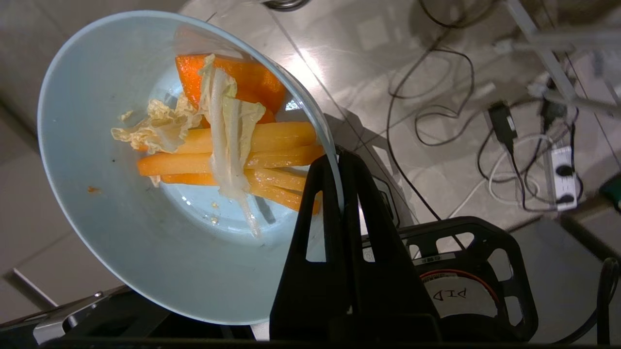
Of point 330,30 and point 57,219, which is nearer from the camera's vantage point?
point 330,30

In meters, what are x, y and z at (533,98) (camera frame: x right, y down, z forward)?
(0.650, -0.229, 0.911)

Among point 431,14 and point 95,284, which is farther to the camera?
point 95,284

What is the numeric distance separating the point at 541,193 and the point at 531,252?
20.9 centimetres

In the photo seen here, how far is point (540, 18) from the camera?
0.83 metres

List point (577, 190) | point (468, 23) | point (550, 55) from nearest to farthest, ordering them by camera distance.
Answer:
point (550, 55) < point (468, 23) < point (577, 190)

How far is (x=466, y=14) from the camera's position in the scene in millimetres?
854

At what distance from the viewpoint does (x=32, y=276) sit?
0.92 metres

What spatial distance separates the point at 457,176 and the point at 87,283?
1.27m

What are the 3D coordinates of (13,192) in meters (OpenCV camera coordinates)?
(-0.959, 0.054, 0.992)

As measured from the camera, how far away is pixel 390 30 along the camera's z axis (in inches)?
35.20

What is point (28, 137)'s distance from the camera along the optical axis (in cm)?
112.5

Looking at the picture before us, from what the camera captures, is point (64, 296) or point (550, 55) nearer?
point (550, 55)

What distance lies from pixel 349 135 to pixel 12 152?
114.5 cm

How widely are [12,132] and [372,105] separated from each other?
4.097ft

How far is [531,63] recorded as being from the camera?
878 millimetres

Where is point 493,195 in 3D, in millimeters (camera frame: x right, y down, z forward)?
(609, 67, 1047)

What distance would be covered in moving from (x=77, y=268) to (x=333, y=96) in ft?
3.29

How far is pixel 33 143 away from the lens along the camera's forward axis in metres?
1.13

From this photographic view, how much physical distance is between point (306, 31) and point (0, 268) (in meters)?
1.10

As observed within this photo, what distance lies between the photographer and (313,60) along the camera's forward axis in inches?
37.46

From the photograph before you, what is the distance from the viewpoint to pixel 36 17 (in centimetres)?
99.7

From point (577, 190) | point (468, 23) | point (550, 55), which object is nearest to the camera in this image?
point (550, 55)
